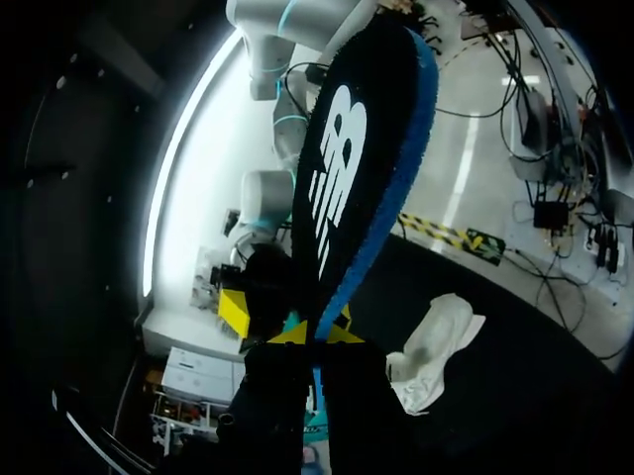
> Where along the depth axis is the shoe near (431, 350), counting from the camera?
0.3 m
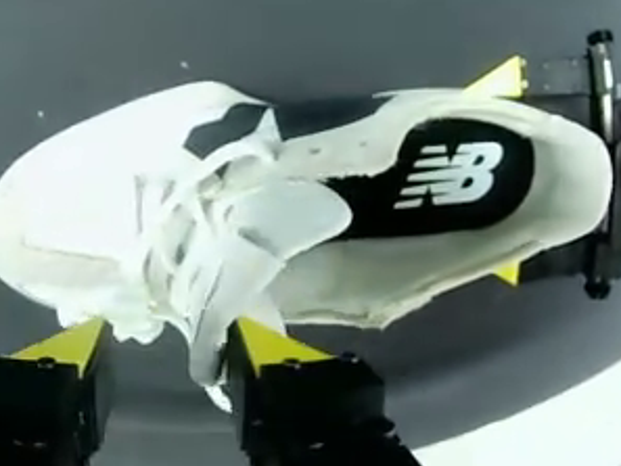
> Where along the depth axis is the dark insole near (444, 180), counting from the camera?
0.2 m
